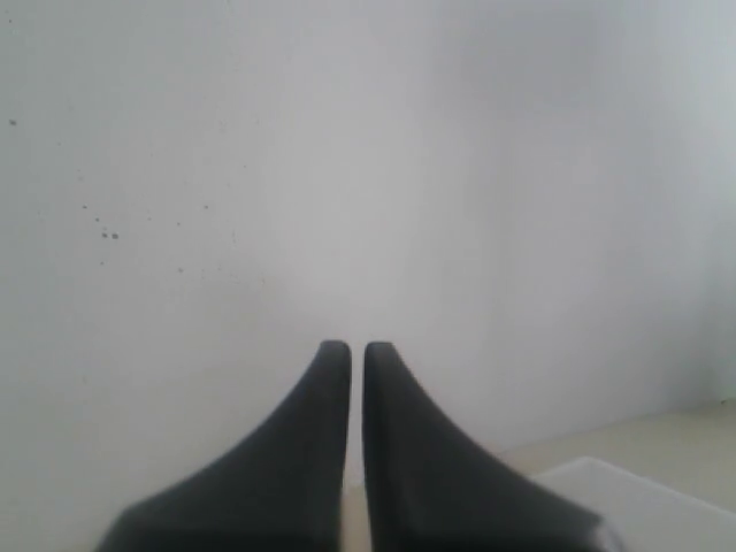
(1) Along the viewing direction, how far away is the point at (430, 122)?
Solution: 70.2cm
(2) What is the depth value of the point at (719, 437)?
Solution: 82.9cm
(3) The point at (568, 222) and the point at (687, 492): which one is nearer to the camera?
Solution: the point at (687, 492)
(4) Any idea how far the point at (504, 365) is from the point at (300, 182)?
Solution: 39.0cm
